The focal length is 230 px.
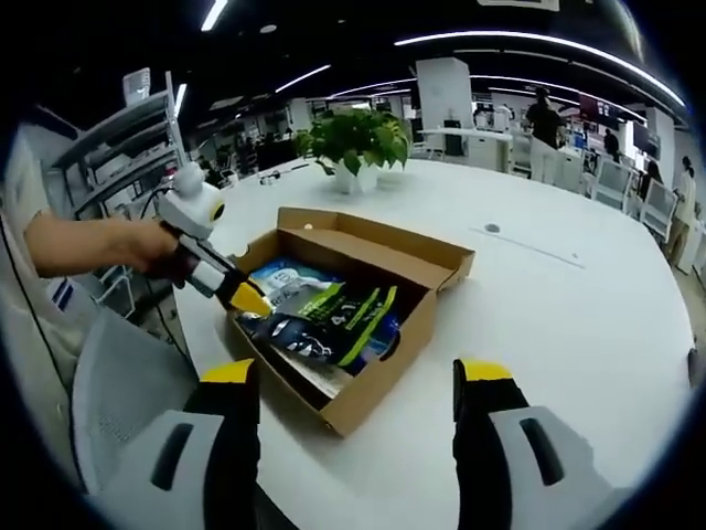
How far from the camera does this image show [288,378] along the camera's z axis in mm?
199

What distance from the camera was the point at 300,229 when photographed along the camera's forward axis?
43.5 cm

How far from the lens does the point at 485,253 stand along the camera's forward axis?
38.9cm

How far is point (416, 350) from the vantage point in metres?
0.231

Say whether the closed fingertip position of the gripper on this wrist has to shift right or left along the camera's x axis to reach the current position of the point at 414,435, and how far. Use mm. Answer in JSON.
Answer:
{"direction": "right", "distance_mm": 47}

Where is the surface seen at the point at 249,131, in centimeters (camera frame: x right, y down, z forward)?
(-284.5, -351.6, 517.5)

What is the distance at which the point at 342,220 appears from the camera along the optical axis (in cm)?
49.1

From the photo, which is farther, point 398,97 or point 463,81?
point 398,97

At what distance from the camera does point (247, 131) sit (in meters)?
5.150

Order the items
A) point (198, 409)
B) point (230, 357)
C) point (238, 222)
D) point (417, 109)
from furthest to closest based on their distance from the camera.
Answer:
point (417, 109) → point (238, 222) → point (230, 357) → point (198, 409)

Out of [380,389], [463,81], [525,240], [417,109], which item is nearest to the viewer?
[380,389]

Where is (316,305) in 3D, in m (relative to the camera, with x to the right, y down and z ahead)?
(-0.043, 0.050, 0.257)

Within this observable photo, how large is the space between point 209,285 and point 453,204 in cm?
59.1

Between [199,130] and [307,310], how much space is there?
6.876 m

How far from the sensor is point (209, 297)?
0.763 ft

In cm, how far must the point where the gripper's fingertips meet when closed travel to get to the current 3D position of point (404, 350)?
8.5

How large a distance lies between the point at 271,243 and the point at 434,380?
12.90 inches

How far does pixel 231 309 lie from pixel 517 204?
28.68 inches

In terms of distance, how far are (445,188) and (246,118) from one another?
647.9 centimetres

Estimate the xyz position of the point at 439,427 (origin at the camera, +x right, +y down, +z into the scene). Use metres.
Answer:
(0.084, 0.164, 0.174)

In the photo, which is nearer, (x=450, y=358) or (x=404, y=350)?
(x=404, y=350)

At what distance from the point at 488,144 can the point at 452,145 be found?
76.37 inches

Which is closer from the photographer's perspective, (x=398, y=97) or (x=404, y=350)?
(x=404, y=350)

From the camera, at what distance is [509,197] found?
0.596m

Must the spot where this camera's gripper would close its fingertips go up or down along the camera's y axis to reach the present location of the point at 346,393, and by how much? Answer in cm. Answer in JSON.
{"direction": "down", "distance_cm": 4.0}

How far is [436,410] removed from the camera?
0.192m

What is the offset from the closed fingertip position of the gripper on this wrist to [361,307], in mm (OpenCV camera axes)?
(-4, -6, 115)
